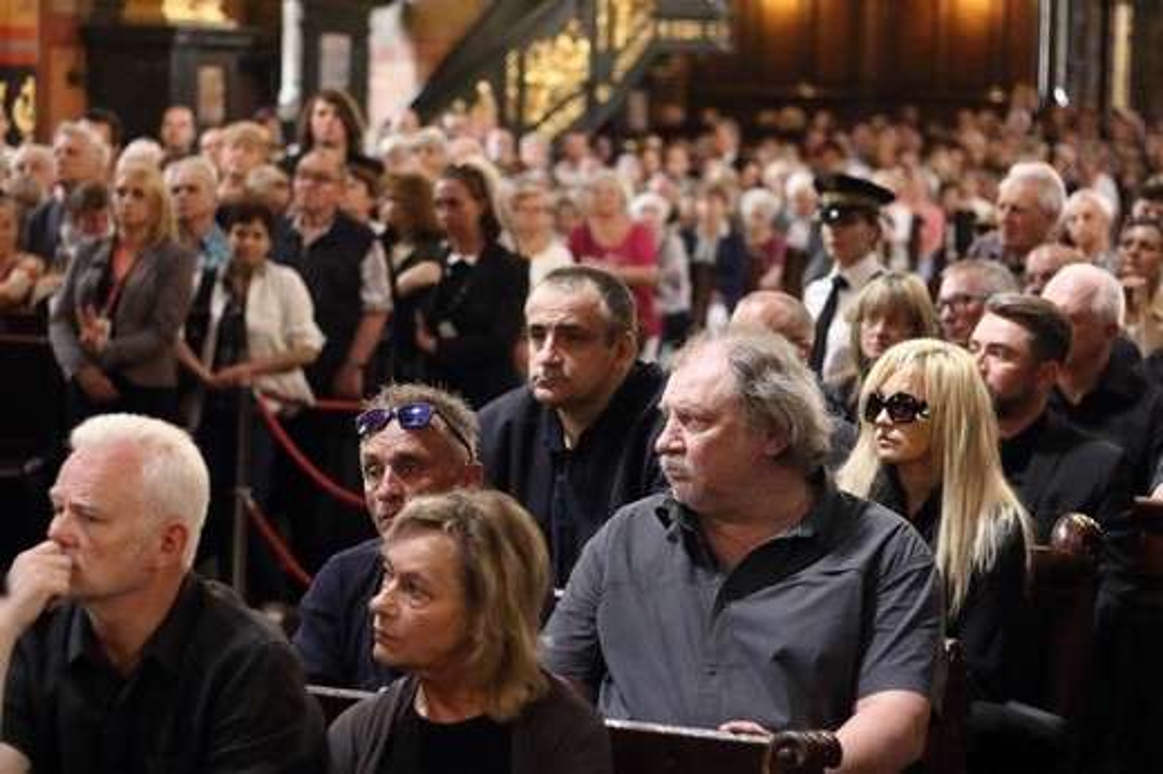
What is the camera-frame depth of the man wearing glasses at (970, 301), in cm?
902.3
